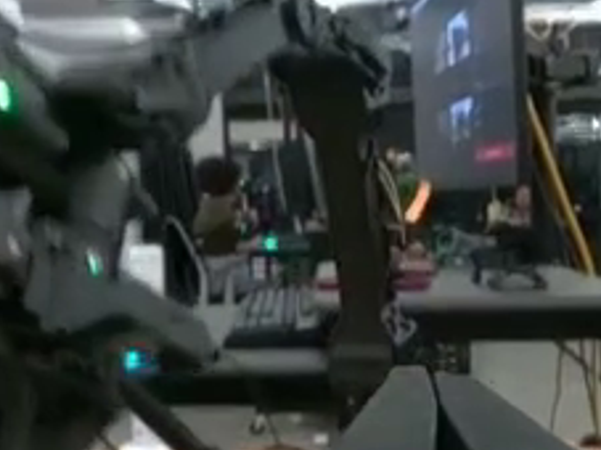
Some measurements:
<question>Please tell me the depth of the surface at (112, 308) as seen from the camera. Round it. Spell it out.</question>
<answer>Thirty-seven centimetres</answer>
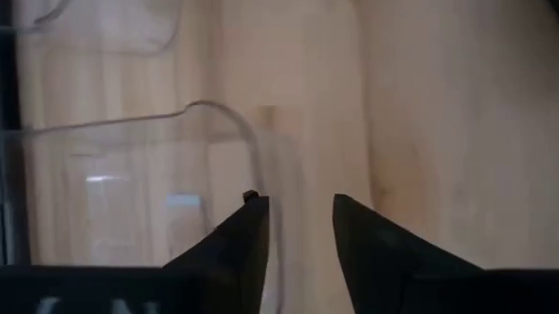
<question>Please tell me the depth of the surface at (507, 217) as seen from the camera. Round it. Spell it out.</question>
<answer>Twenty centimetres</answer>
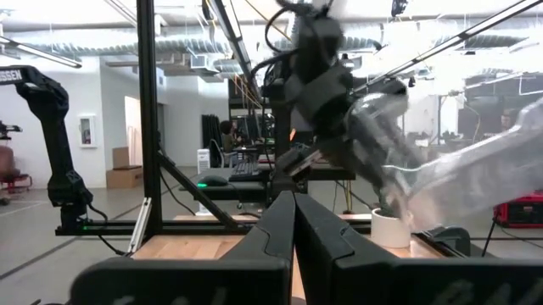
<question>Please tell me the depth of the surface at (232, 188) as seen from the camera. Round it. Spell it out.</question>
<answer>One hundred eleven centimetres</answer>
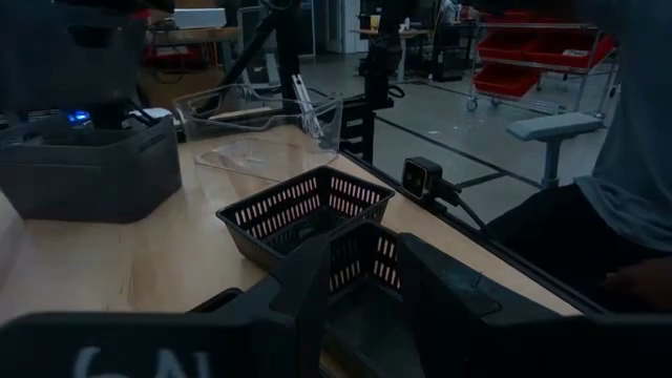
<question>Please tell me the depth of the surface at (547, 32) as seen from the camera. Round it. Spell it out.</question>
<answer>Two hundred eighty-nine centimetres</answer>
